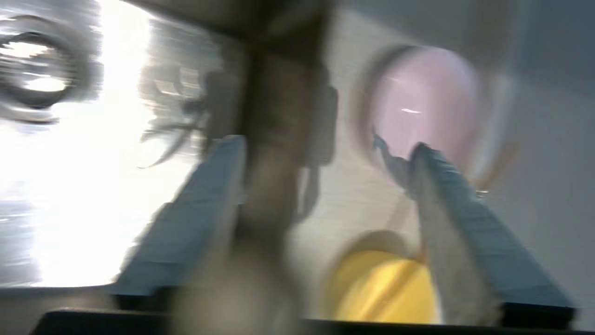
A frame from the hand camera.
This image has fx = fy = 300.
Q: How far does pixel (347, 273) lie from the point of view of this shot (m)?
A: 0.29 m
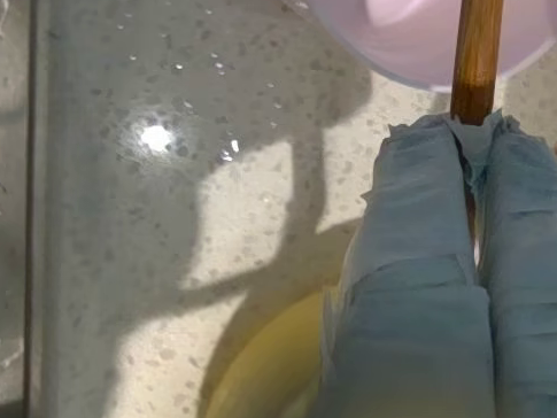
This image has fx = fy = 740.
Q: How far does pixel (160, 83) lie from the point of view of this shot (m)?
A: 0.20 m
